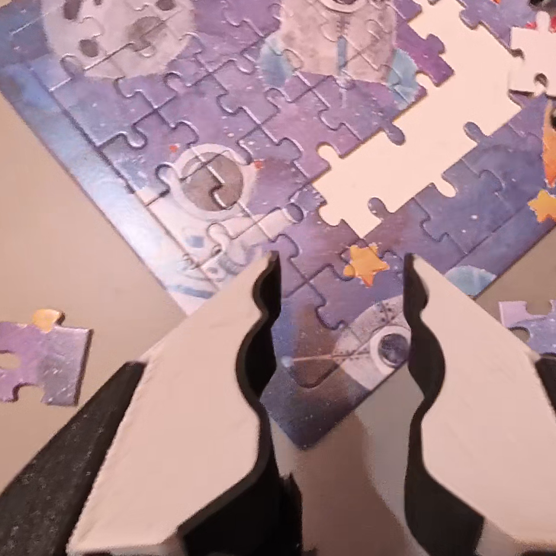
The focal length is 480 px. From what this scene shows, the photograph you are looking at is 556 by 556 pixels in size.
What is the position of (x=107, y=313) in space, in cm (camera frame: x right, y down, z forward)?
(-6.0, 1.4, 18.5)

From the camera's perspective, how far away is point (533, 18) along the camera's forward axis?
20.6 centimetres

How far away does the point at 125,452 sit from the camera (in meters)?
0.077

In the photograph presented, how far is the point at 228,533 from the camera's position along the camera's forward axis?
0.068 m

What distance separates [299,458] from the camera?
165 mm

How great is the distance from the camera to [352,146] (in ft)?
0.642

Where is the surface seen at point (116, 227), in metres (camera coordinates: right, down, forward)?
(-0.059, -0.018, 0.194)

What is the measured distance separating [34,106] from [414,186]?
0.505 feet

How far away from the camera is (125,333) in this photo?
18.2 centimetres

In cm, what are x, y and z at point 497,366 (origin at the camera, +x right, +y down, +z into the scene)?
(4.2, 1.7, 8.5)

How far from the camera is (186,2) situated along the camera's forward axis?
21.9 centimetres

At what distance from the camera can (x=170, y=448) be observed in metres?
0.077

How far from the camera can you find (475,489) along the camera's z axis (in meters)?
0.064
